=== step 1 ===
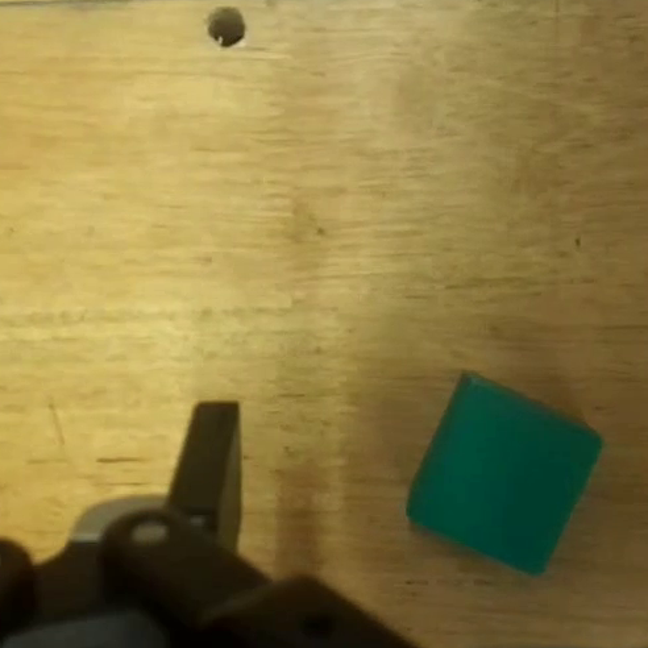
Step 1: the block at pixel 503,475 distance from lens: 8.2 in
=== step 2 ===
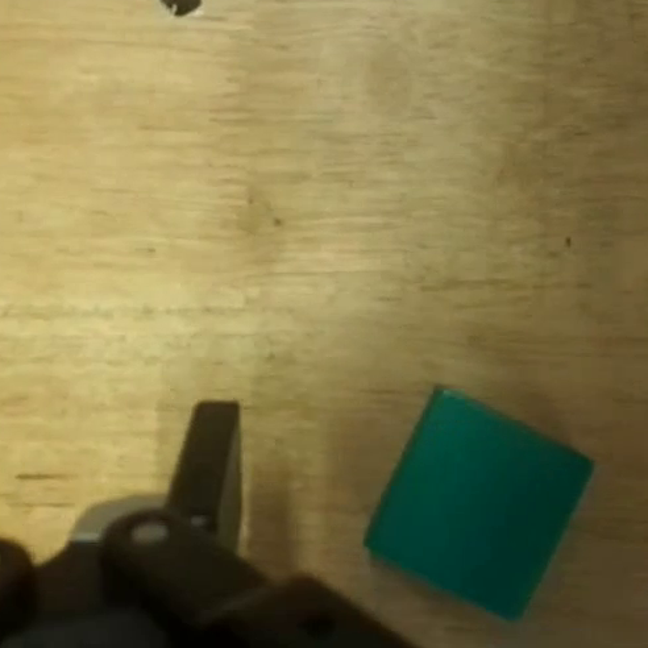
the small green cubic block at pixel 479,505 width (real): 1.3 in
